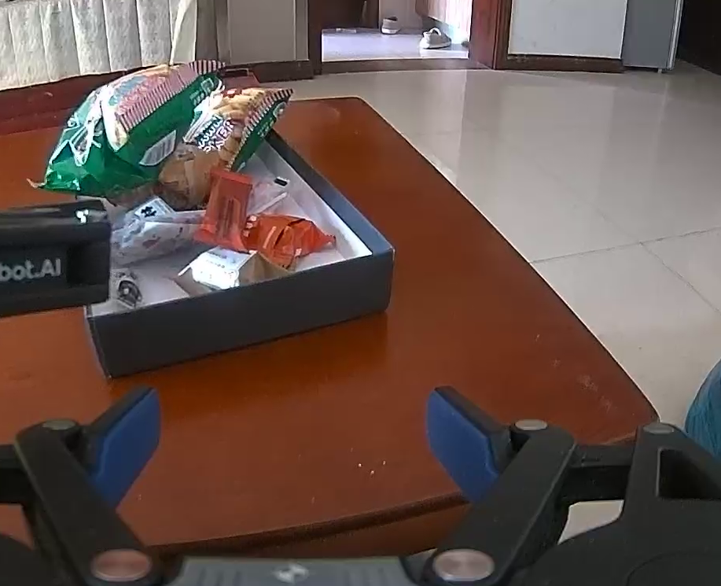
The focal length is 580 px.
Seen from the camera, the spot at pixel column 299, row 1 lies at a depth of 2.260 m.
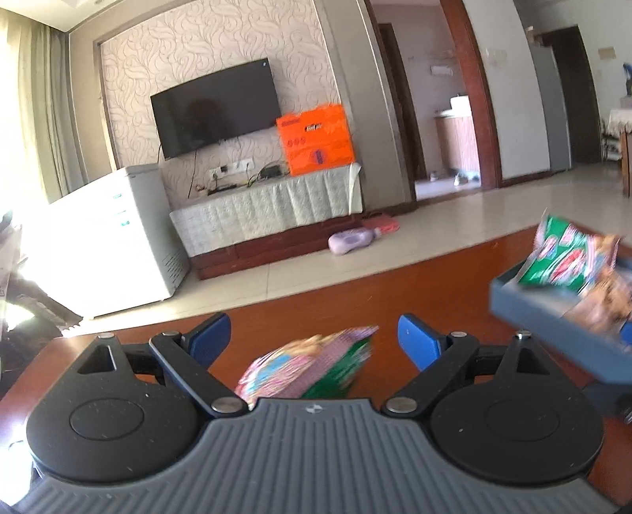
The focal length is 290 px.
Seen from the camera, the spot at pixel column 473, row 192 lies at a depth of 2.470 m.
